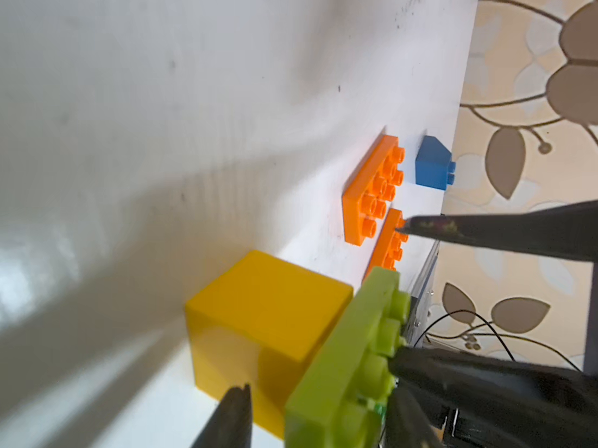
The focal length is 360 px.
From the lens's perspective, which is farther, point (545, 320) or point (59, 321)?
point (545, 320)

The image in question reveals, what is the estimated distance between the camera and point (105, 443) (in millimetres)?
92

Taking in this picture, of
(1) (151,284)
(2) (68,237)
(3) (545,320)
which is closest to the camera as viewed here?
(2) (68,237)

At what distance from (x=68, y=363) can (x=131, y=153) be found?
0.137 ft

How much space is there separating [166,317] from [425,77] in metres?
0.259

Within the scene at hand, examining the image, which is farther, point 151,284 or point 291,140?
point 291,140

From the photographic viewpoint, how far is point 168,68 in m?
0.077

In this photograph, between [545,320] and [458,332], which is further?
[458,332]

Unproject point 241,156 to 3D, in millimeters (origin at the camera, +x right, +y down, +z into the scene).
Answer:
(-16, -19, 106)

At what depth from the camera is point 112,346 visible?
0.086 metres

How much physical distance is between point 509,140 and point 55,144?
0.611m

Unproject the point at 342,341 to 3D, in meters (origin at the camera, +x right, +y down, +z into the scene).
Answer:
(0.011, 0.026, 0.088)

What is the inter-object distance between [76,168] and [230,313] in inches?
1.98

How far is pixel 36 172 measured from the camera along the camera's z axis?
2.46 inches

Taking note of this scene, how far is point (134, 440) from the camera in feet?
0.330

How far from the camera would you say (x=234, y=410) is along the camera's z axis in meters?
0.086

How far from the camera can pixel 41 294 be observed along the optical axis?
0.069 meters

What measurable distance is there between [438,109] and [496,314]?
46.5cm

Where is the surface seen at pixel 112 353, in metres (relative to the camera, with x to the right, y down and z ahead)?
(-0.042, 0.027, 0.087)

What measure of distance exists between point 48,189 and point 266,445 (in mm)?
152

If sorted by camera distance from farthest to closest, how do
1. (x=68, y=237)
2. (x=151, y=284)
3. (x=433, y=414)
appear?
(x=433, y=414) → (x=151, y=284) → (x=68, y=237)

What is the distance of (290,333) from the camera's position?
0.093 m

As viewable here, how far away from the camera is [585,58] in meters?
0.453
